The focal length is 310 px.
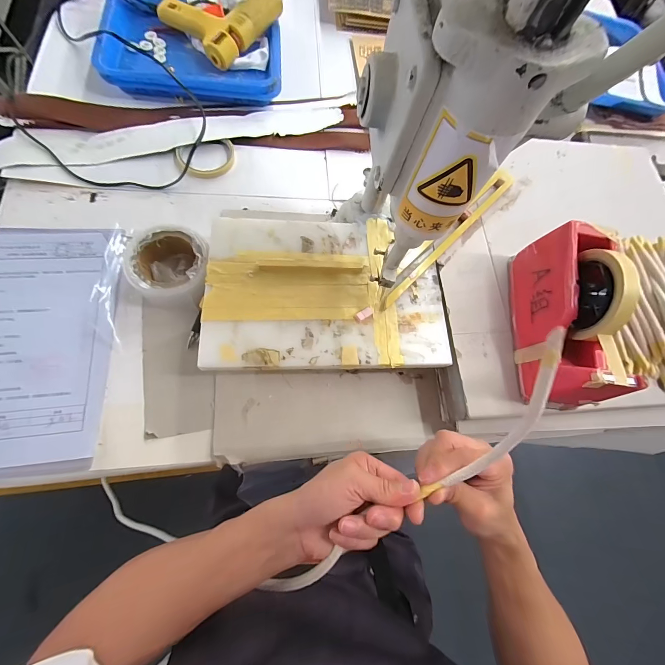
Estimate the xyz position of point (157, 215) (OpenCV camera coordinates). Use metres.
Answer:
(-0.253, -0.170, 0.454)

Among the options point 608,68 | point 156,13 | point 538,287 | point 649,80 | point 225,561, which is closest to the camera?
point 608,68

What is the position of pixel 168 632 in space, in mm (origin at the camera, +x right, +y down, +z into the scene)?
(-140, 255, 267)

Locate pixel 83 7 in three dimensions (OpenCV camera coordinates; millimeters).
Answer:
(-426, -556, 535)

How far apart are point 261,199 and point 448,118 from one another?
0.376 metres

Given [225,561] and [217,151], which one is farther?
[217,151]

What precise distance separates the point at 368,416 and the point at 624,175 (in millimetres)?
603

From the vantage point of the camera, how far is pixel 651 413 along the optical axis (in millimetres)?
541

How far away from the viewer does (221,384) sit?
1.304ft

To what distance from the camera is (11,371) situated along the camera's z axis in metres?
0.370

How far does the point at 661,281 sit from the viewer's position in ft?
1.406

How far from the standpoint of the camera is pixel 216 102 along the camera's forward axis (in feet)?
1.695

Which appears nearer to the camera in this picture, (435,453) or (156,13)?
(435,453)

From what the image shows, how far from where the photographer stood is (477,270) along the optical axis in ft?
1.418

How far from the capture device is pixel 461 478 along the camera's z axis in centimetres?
27.2

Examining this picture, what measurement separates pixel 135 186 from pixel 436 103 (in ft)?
1.523

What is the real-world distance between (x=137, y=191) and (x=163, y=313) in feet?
0.661

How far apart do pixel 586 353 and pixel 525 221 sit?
0.227 metres

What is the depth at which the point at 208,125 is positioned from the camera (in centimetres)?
49.8

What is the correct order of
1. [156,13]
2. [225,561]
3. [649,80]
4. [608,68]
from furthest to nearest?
1. [649,80]
2. [156,13]
3. [225,561]
4. [608,68]

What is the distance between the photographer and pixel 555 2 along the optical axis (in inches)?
5.17

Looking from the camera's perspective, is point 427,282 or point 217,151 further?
point 217,151

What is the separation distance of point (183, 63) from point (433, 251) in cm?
52.6
